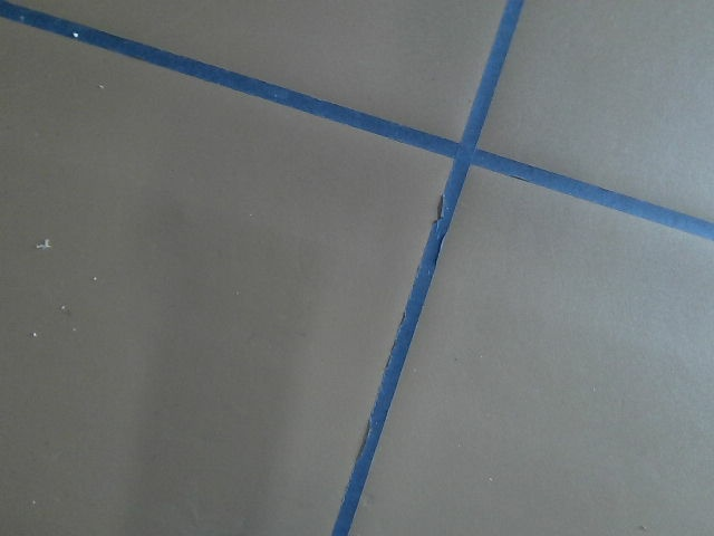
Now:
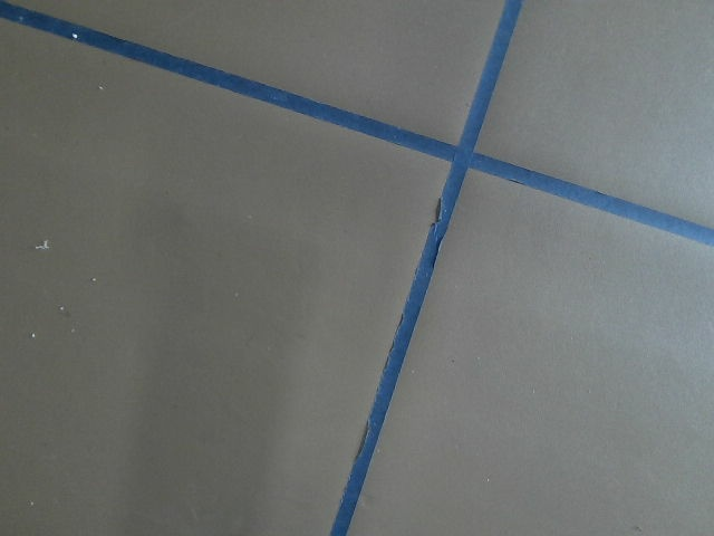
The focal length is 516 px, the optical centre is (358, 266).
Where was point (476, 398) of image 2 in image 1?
[479, 396]
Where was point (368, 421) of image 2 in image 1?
[370, 420]
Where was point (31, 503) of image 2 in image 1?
[35, 501]
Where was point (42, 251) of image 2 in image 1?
[44, 250]
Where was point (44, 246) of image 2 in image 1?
[45, 245]
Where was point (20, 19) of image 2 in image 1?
[21, 18]
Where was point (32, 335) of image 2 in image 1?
[34, 334]
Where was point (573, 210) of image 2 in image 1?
[577, 207]
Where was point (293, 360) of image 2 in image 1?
[295, 358]
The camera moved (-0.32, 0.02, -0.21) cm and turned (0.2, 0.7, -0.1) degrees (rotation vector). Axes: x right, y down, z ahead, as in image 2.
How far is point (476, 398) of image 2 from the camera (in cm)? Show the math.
In image 1: (479, 396)
Lens distortion: small
With the camera's turn undone = (479, 396) rotated by (-0.2, -0.7, 0.1) degrees = (472, 398)
Parallax in x = 472 - 476 = -4 px, too small to triangulate
Estimated depth ≈ 32.9 cm
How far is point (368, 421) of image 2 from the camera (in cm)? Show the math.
In image 1: (370, 420)
Lens distortion: small
With the camera's turn undone = (370, 420) rotated by (-0.2, -0.7, 0.1) degrees = (363, 422)
Parallax in x = 363 - 368 = -5 px, too small to triangulate
Estimated depth ≈ 32.9 cm
